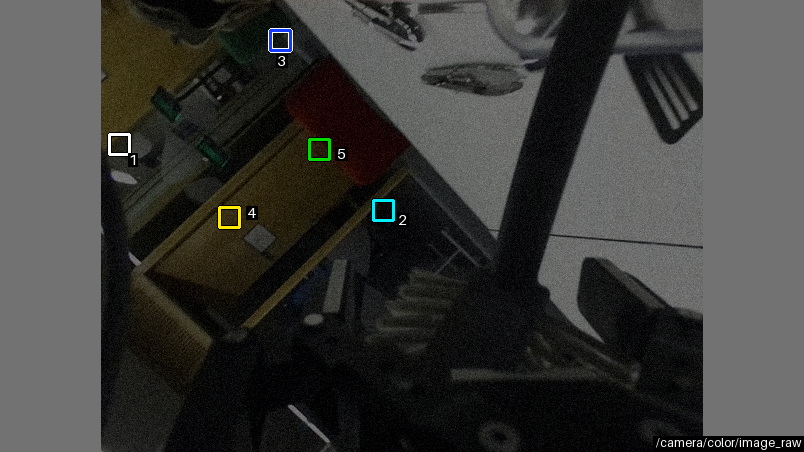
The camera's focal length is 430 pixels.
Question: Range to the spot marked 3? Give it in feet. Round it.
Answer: 13 ft

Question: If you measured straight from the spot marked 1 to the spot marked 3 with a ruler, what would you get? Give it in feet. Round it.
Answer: 6 ft

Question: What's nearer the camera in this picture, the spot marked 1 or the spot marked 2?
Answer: The spot marked 1

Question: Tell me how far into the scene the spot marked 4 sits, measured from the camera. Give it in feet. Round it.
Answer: 13 ft

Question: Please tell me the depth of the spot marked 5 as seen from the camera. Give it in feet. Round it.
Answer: 14 ft

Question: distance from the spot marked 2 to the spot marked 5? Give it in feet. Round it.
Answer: 4 ft

